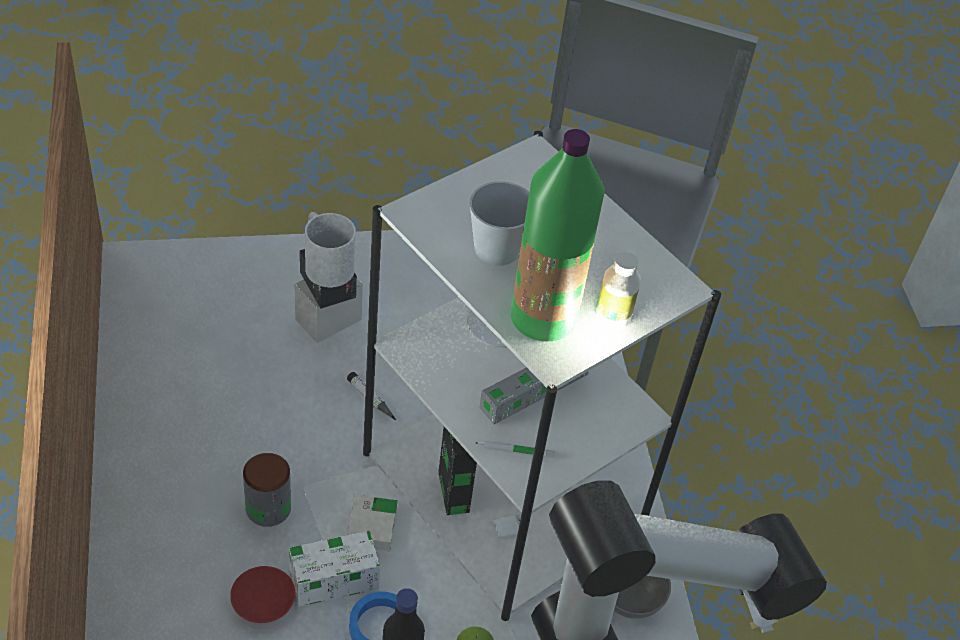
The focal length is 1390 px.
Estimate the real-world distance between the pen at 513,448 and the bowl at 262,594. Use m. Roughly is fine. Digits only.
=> 0.5
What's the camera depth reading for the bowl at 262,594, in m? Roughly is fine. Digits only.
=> 2.2
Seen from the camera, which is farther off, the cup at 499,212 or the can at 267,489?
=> can
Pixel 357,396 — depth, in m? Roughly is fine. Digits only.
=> 2.4
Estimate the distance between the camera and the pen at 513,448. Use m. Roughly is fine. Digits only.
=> 2.0
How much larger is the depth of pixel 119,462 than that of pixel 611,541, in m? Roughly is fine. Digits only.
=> 0.6
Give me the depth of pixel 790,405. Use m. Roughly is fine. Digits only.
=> 3.4
